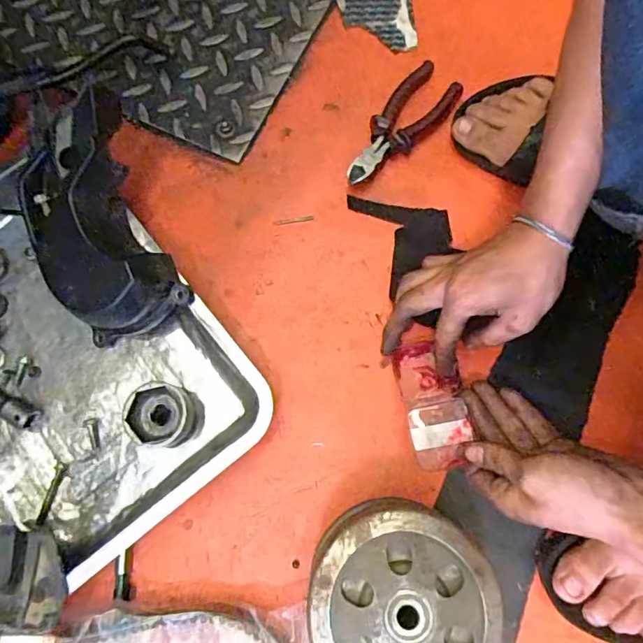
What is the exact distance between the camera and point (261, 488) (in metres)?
0.440

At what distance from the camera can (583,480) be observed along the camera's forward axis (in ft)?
1.086

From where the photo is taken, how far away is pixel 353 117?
530mm

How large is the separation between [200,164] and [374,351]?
26.0 centimetres

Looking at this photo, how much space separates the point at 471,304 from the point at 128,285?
26.7 cm

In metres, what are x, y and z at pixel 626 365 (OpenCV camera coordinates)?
(0.277, 0.040, 0.464)

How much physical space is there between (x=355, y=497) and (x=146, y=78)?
0.477 meters

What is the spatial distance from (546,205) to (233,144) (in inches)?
12.24

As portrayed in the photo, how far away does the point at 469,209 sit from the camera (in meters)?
0.496

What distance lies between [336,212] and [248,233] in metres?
0.089

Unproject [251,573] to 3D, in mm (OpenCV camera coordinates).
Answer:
(-58, 209, 425)

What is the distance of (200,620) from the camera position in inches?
15.31

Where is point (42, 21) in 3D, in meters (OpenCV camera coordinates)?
(-0.314, -0.338, 0.575)

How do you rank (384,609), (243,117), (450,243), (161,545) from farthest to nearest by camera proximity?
(243,117), (450,243), (161,545), (384,609)

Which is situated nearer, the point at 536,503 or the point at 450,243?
the point at 536,503

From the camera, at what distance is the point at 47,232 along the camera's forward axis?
1.415ft

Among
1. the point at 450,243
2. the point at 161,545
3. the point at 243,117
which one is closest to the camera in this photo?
the point at 161,545

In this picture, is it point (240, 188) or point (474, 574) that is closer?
point (474, 574)

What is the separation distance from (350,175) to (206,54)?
0.223 metres

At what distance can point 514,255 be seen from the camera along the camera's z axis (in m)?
0.377

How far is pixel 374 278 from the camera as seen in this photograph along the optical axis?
0.487 m

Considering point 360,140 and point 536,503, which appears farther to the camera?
point 360,140

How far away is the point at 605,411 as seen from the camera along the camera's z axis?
0.456m
